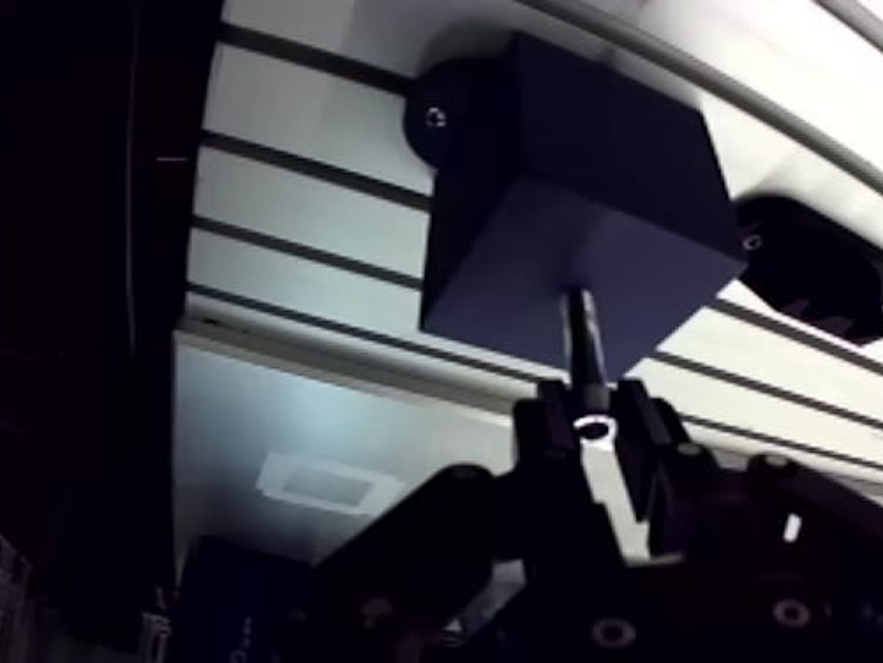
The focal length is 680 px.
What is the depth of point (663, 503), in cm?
13.4
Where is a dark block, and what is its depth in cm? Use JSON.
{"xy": [584, 198], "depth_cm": 16.6}
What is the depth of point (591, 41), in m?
0.20
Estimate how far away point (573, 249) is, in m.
0.18
